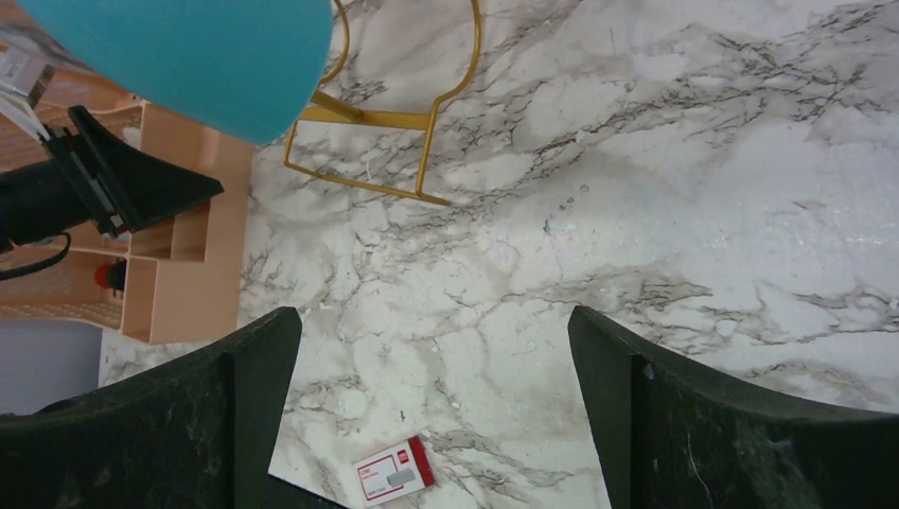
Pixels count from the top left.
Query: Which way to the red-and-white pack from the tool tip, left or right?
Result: Going by the photo, left.
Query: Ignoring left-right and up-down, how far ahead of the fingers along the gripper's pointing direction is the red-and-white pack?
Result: 2.2 centimetres more.
